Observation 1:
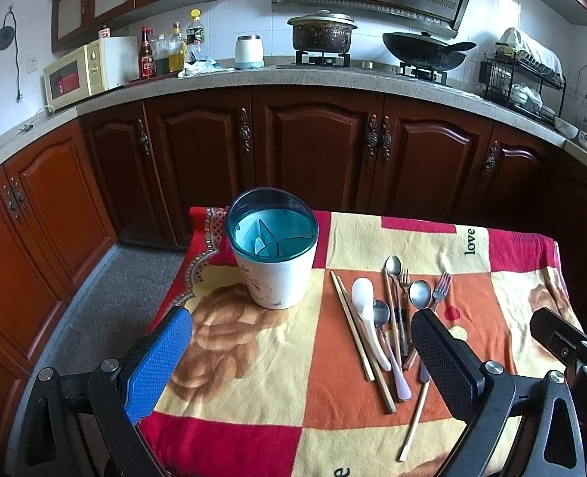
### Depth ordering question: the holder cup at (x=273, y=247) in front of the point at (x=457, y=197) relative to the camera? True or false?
true

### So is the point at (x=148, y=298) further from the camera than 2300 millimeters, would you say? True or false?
false

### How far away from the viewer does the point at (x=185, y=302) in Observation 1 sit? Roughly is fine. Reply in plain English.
Roughly 400 millimeters.

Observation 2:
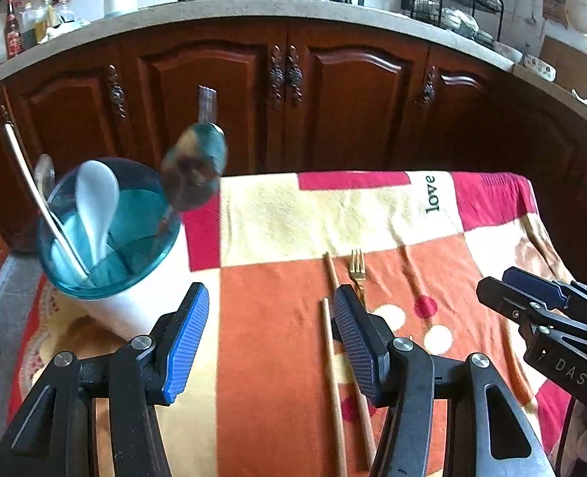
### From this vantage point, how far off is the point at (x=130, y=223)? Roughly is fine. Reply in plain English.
Close to 204 millimeters.

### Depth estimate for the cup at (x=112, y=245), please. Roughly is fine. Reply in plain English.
That's 191 millimeters.

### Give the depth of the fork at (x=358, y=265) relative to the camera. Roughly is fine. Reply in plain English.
About 317 millimeters from the camera.

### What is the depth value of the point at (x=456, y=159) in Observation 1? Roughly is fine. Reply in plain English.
Close to 751 millimeters.

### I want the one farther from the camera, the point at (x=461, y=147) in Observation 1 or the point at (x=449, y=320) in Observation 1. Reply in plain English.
The point at (x=461, y=147) in Observation 1 is further away.

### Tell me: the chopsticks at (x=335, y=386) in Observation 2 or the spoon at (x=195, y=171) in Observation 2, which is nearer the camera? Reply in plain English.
I'd say the spoon.

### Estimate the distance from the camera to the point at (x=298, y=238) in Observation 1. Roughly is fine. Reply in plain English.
Looks like 356 millimeters.

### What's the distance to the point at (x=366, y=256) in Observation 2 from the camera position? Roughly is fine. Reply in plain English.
329 millimeters from the camera.

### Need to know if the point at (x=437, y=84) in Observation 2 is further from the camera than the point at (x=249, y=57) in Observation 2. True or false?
true

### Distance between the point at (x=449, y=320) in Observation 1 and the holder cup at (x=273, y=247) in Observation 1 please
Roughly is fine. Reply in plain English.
It comes to 301 millimeters.

